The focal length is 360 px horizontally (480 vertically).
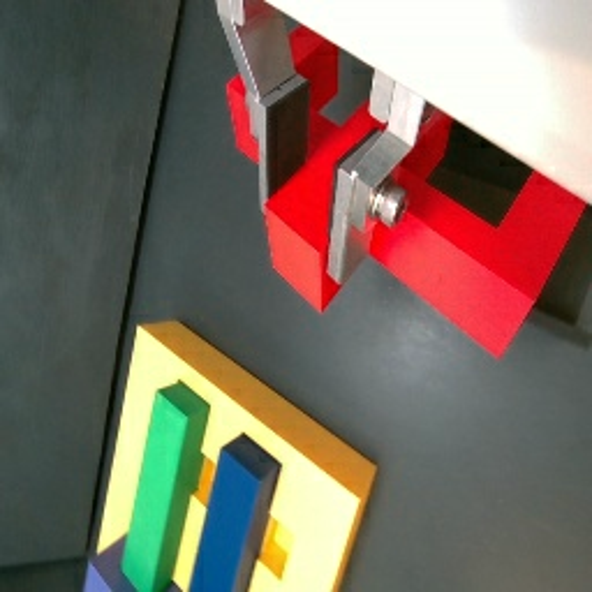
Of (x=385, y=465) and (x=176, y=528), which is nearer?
(x=385, y=465)

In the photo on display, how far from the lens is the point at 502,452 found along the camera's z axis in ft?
0.830

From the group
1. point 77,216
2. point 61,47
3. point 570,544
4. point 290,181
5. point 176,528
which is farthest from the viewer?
point 77,216

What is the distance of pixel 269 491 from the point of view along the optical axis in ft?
0.883

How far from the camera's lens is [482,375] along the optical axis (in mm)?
258

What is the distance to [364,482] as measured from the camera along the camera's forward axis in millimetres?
266

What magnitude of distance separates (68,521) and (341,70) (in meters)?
0.502

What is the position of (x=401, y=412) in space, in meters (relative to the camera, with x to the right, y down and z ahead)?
(0.088, 0.068, 0.285)

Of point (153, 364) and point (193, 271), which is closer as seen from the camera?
point (153, 364)

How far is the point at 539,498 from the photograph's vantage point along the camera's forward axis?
24.4 cm

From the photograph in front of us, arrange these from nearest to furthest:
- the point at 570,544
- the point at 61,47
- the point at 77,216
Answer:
the point at 570,544 < the point at 61,47 < the point at 77,216

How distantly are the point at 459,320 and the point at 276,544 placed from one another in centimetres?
23.5

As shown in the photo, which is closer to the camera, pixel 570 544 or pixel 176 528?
pixel 570 544

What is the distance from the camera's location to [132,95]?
0.373 metres

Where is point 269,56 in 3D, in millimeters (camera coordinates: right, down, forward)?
(-7, -67, 132)

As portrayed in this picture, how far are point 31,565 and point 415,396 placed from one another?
49.8cm

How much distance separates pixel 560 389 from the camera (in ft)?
0.777

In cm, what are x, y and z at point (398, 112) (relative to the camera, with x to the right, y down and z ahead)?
(3.2, -4.0, 10.4)

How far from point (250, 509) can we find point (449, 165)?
0.232 m

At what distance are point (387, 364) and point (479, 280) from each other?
0.519 ft

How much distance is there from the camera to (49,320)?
1.292 ft

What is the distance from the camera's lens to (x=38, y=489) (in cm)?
43.1

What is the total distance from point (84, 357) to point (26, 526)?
0.179 meters
